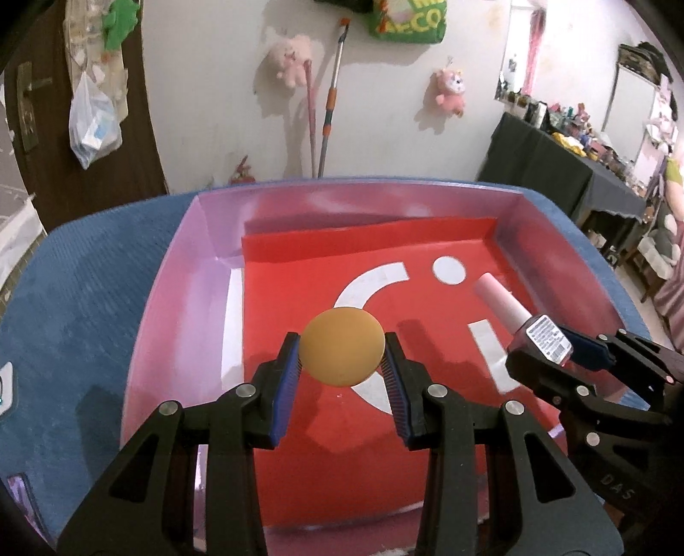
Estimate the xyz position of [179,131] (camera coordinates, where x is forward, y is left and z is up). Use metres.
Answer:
(0.949, 0.758, 0.671)

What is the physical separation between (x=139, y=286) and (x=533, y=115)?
1.711 metres

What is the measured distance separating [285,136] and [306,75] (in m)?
0.338

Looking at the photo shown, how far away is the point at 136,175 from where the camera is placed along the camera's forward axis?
2.689 feet

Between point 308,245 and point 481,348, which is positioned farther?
point 308,245

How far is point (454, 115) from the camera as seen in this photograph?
110.2cm

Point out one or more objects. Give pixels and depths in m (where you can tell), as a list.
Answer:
- blue cloth [77,300]
- tan round disc [341,347]: 0.103 m
- pink box [179,274]: 0.146 m

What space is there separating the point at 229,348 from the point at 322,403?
0.243 ft

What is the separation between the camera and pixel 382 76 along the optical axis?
930mm

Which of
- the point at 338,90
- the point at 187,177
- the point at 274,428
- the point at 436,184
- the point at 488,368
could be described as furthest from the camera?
the point at 187,177

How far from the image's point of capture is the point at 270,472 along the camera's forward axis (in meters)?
0.114

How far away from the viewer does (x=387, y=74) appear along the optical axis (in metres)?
0.923

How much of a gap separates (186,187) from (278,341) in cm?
136.7

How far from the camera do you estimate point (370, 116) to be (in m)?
1.073

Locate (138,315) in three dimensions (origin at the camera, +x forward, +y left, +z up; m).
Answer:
(0.175, 0.171, -0.036)

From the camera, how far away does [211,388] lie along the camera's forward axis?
0.146 meters

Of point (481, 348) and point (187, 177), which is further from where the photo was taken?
point (187, 177)

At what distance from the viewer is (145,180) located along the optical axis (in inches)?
35.53
